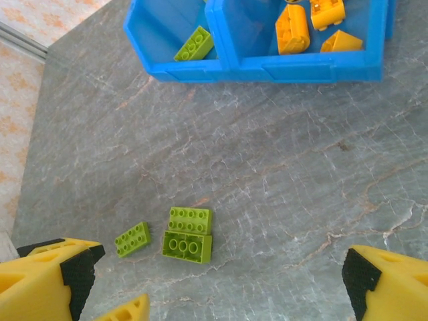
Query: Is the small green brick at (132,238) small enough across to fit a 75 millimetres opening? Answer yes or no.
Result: yes
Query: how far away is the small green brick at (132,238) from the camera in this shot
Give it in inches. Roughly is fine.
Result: About 15 inches from the camera.
